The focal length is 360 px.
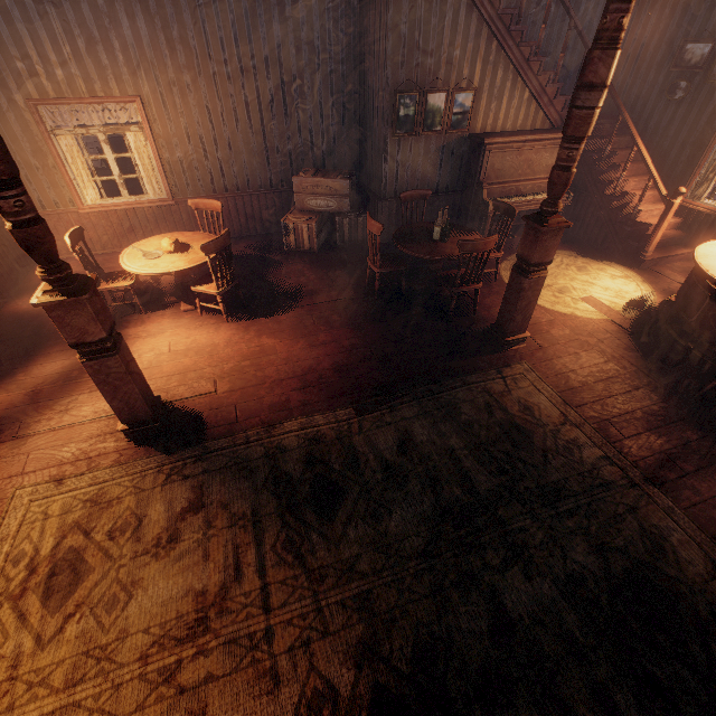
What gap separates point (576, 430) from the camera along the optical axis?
371cm

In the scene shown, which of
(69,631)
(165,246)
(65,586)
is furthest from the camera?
(165,246)

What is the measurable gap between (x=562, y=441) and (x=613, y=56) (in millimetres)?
3337

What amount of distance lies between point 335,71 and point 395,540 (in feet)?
24.8

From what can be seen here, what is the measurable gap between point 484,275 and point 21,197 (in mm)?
5965

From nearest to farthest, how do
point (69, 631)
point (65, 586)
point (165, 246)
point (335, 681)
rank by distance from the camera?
1. point (335, 681)
2. point (69, 631)
3. point (65, 586)
4. point (165, 246)

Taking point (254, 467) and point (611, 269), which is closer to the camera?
point (254, 467)

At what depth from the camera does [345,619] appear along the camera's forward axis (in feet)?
8.13

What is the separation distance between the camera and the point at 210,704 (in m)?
2.16

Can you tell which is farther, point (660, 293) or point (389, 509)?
point (660, 293)

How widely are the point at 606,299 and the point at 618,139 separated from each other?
3.81 metres

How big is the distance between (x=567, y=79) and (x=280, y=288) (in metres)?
7.89

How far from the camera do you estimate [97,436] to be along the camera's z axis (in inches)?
146

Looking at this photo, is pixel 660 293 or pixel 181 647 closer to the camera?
pixel 181 647

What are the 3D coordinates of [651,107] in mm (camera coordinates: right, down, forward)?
(5691, -4845, 6938)

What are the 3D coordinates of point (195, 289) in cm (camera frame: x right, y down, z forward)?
(-226, -95, 496)

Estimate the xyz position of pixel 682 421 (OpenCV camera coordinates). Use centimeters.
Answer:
(349, 68, 385)

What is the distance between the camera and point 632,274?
6.29 metres

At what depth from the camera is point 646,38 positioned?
6.79m

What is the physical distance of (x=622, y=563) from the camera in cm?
274

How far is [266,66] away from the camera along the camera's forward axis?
6094 millimetres

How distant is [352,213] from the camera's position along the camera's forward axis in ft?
22.7

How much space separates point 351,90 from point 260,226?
3.11 metres
